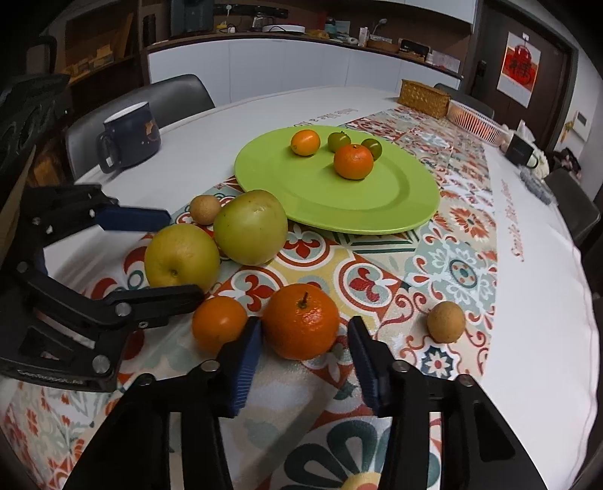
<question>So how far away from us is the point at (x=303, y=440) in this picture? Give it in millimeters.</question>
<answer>I'd estimate 94 millimeters.</answer>
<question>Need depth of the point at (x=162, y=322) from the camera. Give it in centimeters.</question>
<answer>Estimated at 9.9 centimeters.</answer>
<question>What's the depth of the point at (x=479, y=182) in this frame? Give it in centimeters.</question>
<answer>That's 29.7 centimeters.</answer>
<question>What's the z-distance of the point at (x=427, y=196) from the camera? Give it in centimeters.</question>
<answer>Close to 20.4 centimeters.</answer>
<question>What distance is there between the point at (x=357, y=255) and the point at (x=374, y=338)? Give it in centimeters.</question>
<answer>Straight line: 6.6 centimeters.</answer>
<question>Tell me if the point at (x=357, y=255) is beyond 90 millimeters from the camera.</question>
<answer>Yep.</answer>
